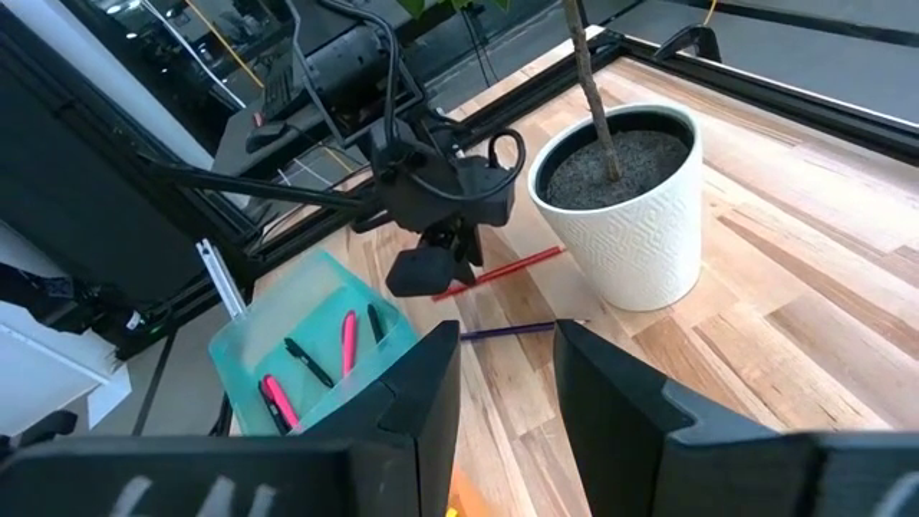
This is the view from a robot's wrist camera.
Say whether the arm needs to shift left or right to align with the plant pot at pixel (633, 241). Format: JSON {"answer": "right"}
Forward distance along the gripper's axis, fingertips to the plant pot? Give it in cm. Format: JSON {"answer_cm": 22.4}
